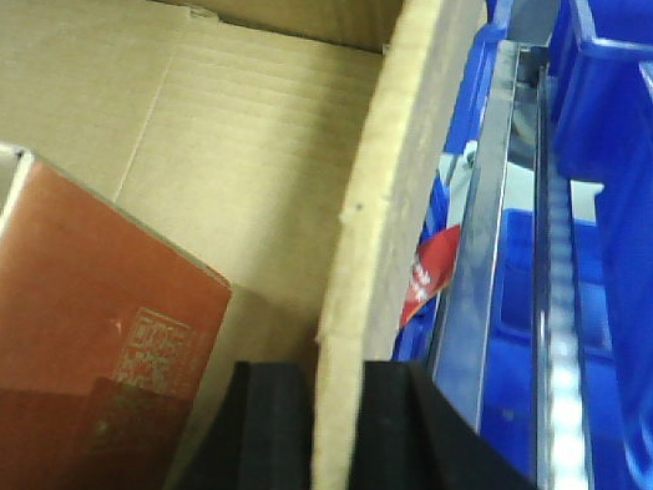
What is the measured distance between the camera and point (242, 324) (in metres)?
0.271

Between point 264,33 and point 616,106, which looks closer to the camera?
point 264,33

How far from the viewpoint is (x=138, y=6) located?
1.100 ft

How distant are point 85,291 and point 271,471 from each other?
0.090 meters

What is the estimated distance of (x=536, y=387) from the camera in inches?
20.00

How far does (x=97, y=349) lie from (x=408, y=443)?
0.348 feet

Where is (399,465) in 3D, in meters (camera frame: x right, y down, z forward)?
(0.010, 0.031, 0.086)

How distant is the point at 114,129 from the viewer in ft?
1.031

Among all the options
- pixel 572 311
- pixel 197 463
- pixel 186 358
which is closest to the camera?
pixel 197 463

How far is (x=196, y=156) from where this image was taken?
12.03 inches

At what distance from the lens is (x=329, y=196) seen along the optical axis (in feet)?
0.959

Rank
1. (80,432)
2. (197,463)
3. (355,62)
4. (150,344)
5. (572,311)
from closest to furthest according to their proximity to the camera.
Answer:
(197,463), (80,432), (150,344), (355,62), (572,311)

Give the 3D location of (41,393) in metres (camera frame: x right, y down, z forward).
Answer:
(-0.067, 0.035, 0.146)

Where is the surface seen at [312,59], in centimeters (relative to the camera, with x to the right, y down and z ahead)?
(-0.7, -9.7, 31.7)

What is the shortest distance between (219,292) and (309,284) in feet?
0.147

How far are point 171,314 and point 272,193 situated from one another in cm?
10.3

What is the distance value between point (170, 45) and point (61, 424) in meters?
0.228

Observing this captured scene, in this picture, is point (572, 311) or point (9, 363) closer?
point (9, 363)

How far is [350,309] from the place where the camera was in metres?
0.089

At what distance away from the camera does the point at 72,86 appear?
324 mm

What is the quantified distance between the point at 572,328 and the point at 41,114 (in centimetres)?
46.5

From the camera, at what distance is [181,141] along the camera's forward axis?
1.016 ft
